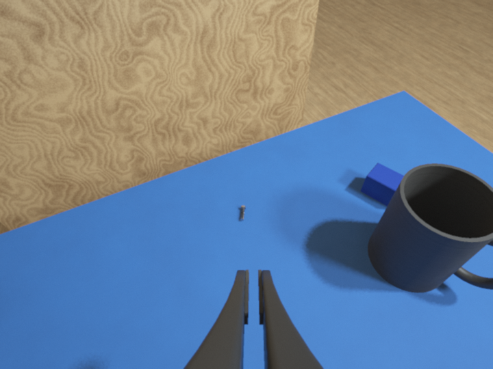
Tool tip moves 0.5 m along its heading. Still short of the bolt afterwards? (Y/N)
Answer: N.
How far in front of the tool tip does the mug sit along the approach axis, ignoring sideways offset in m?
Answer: 0.111 m.
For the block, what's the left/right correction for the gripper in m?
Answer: 0.142 m to the right.
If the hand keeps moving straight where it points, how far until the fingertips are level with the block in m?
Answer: 0.224 m.
